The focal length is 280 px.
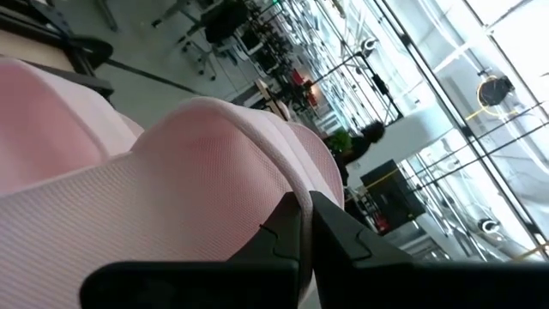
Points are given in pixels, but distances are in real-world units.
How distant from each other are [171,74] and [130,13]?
0.844m

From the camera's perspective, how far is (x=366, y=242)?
64 millimetres

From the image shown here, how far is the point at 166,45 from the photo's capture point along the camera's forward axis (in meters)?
3.471

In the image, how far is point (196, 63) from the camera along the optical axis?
4097 mm

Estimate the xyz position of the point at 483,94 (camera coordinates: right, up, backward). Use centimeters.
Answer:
(264.0, 76.2, -345.1)

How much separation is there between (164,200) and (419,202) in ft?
9.221

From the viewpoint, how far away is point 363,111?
424.1 centimetres

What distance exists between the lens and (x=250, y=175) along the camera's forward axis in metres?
0.121

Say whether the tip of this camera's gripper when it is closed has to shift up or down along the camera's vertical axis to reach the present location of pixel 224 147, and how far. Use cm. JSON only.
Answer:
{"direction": "up", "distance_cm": 2.2}

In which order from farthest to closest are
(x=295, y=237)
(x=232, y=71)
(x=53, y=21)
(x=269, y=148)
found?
(x=232, y=71), (x=53, y=21), (x=269, y=148), (x=295, y=237)

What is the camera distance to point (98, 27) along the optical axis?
2.412m

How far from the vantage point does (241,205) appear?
12.1 cm

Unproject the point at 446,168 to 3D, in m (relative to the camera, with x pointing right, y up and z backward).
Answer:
(2.663, -0.212, -4.244)

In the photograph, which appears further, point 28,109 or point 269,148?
point 28,109

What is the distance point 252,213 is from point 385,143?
421.5 cm

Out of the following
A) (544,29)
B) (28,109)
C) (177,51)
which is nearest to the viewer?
(28,109)

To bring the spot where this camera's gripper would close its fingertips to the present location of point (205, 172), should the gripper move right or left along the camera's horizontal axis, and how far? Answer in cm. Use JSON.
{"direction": "left", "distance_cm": 4.1}

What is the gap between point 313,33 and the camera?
4.586m

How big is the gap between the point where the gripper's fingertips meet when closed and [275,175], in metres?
0.019

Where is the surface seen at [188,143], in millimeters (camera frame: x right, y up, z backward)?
(-38, 5, -119)

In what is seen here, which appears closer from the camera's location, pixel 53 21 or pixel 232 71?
pixel 53 21

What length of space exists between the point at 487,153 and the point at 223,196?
15.607 ft

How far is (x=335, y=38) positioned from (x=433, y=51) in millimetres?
1475

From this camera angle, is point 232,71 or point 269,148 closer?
point 269,148

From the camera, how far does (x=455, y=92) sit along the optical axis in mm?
3849

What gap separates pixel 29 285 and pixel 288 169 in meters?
0.092

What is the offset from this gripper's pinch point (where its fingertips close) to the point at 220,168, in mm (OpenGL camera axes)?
(-35, 13, -12)
